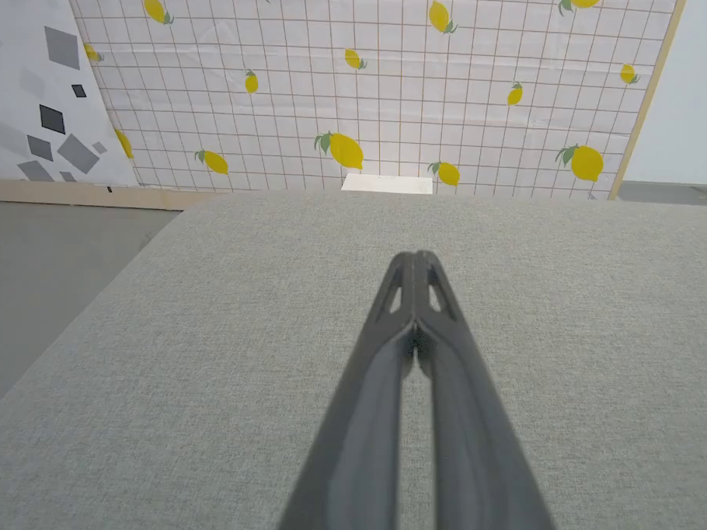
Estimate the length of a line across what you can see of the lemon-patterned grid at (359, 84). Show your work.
Physical size ~ 126.7 cm
Edges: (99, 84), (646, 84)
Apparent size = 646 - 99 = 547 px
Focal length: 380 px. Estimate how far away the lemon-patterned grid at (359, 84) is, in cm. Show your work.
Distance from the camera = focal length * physical size / apparent size = 380 * 126.7 / 547 = 88.0 cm
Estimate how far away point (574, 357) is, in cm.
25.6
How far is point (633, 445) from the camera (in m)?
0.208
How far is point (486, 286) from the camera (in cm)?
31.5
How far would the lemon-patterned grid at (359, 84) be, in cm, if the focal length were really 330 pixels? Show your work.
Distance from the camera = focal length * physical size / apparent size = 330 * 126.7 / 547 = 76.4 cm
